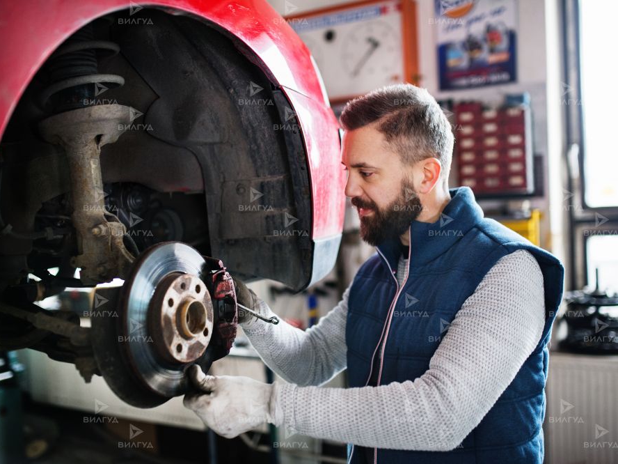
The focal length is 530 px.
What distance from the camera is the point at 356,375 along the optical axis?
3.85 feet

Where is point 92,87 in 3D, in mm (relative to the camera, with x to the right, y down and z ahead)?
(-344, -229, 834)

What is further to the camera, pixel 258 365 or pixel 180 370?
pixel 258 365

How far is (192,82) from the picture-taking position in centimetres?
104

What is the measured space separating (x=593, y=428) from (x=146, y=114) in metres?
2.12

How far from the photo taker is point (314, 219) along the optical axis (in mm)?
1067

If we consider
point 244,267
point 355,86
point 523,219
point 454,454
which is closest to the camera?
point 454,454

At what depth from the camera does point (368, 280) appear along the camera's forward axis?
1.26m

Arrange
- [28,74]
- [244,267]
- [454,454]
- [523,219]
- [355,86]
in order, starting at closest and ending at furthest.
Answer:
[28,74], [454,454], [244,267], [523,219], [355,86]

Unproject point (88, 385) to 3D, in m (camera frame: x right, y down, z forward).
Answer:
(-1.22, 0.85, 2.92)

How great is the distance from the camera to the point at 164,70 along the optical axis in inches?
40.2

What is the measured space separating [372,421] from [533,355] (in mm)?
404

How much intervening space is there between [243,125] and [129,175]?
26 centimetres

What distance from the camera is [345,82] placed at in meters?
3.06

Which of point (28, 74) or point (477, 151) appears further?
point (477, 151)

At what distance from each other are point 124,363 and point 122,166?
1.72 feet

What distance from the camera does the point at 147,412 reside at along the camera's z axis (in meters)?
2.87

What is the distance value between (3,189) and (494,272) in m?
0.90

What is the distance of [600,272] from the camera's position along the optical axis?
274 cm

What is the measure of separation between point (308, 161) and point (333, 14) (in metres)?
2.32

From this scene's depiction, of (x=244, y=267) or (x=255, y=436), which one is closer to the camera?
(x=244, y=267)

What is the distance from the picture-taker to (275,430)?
7.22ft

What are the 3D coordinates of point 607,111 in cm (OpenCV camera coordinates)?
(151, -61, 264)
